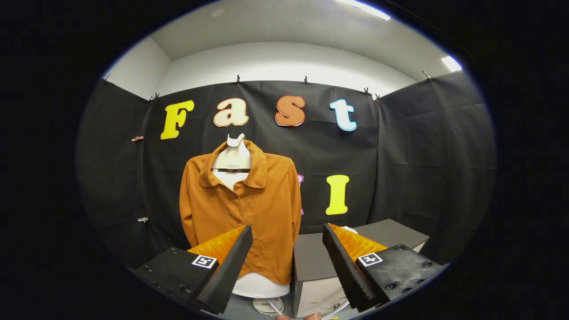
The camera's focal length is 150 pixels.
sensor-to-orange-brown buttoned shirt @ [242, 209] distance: 41.6 centimeters
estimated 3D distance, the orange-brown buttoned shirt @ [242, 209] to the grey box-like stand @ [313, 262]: 29.8 centimeters
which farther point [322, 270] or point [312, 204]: point [312, 204]
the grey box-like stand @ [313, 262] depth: 35.1 centimeters
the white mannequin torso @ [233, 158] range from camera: 44.8 centimeters
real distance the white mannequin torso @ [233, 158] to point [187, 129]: 61.6 centimeters
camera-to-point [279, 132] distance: 86.1 centimeters
